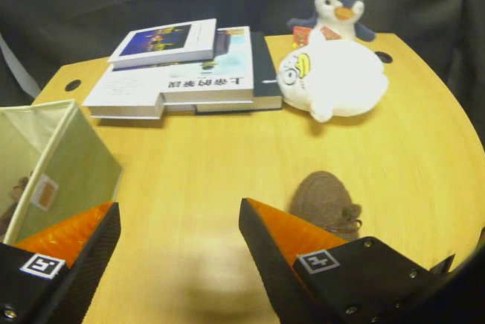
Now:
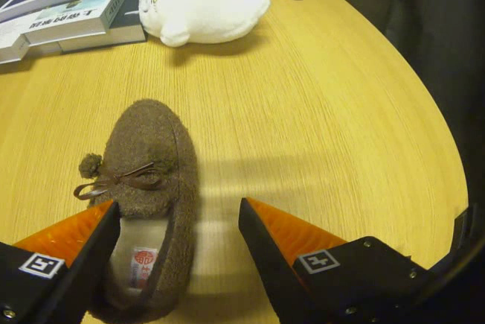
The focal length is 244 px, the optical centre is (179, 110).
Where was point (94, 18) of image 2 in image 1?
[246, 89]
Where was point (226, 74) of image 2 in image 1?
[357, 144]
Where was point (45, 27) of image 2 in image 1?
[189, 89]
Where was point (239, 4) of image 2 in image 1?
[369, 84]
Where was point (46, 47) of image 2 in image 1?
[180, 106]
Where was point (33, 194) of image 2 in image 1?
[202, 252]
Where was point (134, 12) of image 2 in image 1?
[272, 81]
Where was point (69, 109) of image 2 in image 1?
[228, 174]
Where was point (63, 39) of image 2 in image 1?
[205, 102]
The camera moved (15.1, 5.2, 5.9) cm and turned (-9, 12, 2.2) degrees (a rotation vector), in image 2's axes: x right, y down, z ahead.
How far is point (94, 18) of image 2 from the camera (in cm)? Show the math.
Match in image 1: (246, 89)
Lens distortion: too large to triangulate
Depth by eye ≈ 33.2 cm
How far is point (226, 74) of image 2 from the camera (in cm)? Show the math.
Match in image 1: (357, 144)
Lens distortion: too large to triangulate
Depth by eye ≈ 30.9 cm
